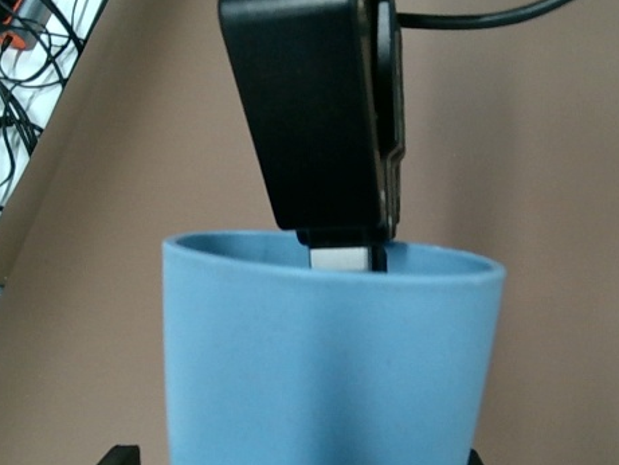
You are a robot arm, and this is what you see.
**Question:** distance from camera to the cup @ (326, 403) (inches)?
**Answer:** 4.3 in

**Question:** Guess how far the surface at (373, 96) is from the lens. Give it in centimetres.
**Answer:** 15.4 cm

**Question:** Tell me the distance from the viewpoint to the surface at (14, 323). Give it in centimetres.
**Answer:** 56.2 cm

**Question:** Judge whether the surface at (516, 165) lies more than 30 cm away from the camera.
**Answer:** Yes

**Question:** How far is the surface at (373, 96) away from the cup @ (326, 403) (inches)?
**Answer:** 3.5 in

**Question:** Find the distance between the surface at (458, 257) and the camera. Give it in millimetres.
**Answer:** 172 mm

